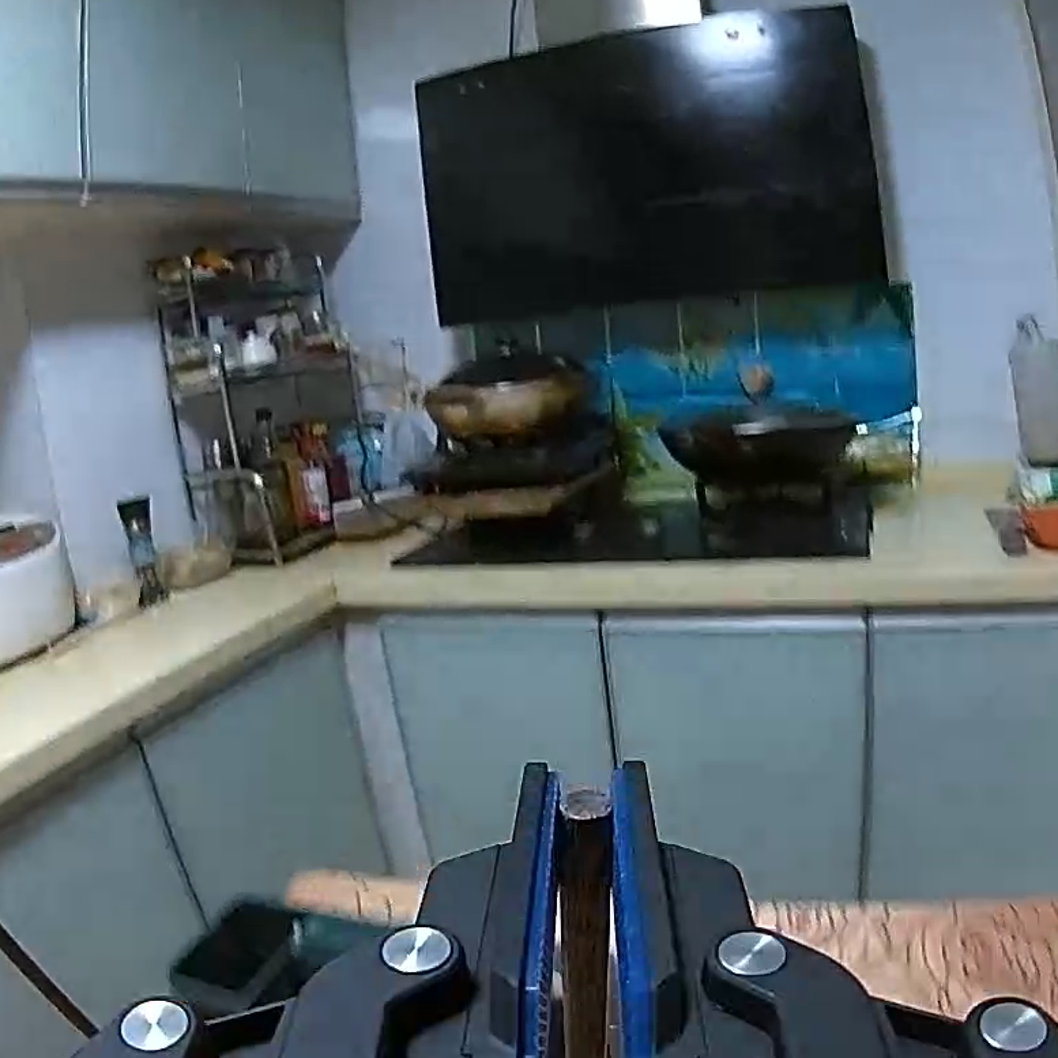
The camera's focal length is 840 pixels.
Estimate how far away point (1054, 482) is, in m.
1.25
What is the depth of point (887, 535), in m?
1.18
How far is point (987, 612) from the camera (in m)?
0.98
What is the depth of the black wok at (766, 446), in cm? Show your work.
Actual size ≈ 27.5 cm
Endpoints: (666, 446), (847, 446)
Apparent size = 847 − 666 = 181 px
Depth = focal length × actual size ÷ apparent size = 840 × 27.5 ÷ 181 = 127.6 cm
